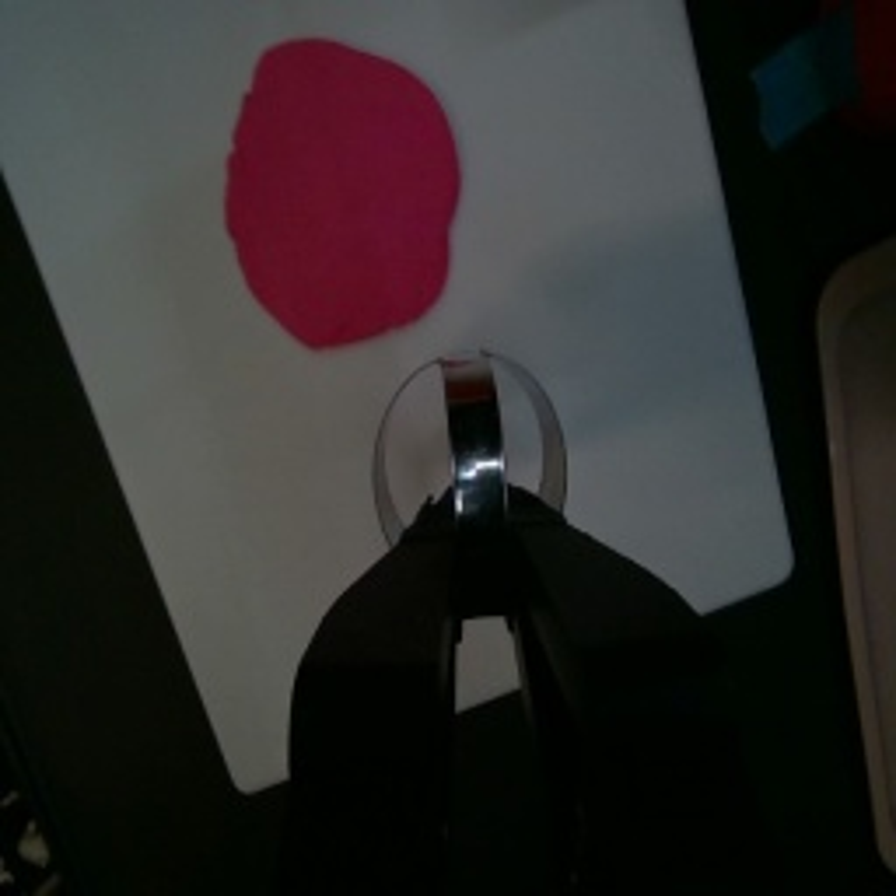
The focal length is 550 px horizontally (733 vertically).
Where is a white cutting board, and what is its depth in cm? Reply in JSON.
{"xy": [593, 243], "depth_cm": 19.9}
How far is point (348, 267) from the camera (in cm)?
20.2
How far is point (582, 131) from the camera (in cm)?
19.3
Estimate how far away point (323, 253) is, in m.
0.201
